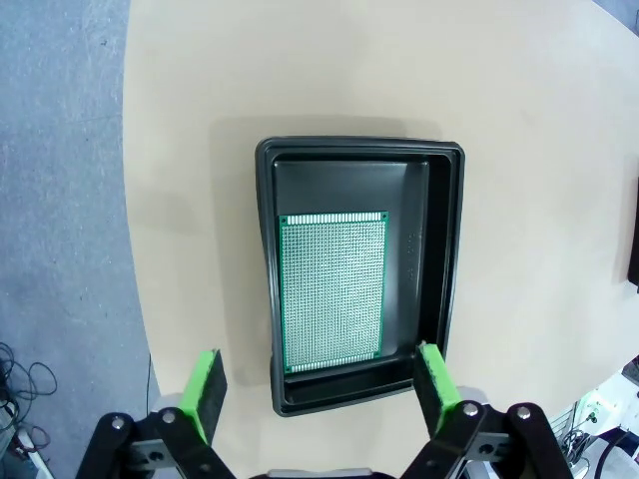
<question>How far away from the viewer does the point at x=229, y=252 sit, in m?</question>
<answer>Roughly 0.232 meters from the viewpoint.</answer>
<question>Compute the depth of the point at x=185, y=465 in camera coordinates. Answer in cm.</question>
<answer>Around 7.6 centimeters.</answer>
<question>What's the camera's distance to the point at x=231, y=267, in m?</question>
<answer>About 0.234 meters.</answer>
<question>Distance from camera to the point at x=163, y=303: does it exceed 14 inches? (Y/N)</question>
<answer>N.</answer>
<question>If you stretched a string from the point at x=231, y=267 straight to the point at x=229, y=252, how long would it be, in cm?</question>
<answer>Around 1.0 centimeters.</answer>
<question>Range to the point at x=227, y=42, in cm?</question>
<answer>Close to 20.0 centimeters.</answer>
